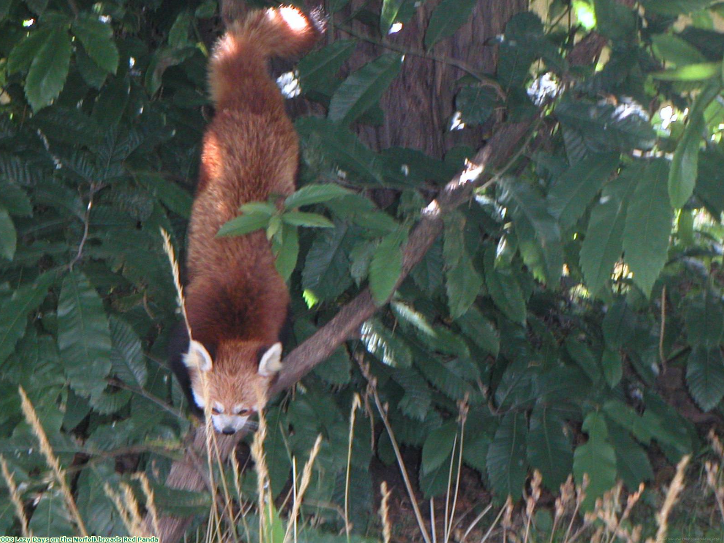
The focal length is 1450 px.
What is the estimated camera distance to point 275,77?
22.2 feet

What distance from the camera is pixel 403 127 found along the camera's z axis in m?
6.62

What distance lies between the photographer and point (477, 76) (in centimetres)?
577

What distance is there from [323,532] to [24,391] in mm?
1770

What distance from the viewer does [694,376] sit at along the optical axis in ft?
20.9

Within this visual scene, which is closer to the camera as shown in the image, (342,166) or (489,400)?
(342,166)

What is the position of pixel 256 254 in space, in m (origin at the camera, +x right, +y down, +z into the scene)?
(-0.44, -0.07, 6.10)

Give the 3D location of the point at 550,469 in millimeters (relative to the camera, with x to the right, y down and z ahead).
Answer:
(772, 812, 5926)

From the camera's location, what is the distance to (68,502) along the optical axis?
3613mm

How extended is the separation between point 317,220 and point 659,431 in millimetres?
2618

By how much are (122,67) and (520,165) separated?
1.66 meters

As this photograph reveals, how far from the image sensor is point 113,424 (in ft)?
16.5

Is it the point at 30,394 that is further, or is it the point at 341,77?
the point at 341,77

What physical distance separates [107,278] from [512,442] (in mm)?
1863

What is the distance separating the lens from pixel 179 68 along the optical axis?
6558mm

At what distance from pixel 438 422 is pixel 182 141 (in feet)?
5.87

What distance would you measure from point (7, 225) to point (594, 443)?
2.48m

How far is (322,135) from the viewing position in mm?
5156

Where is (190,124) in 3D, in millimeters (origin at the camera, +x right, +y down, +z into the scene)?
(-798, -683, 6707)

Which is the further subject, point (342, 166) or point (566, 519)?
point (566, 519)

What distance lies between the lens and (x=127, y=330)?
518 centimetres

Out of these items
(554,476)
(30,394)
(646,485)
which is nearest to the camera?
(30,394)

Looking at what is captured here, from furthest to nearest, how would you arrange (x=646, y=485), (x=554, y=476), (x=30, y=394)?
(x=646, y=485) > (x=554, y=476) > (x=30, y=394)
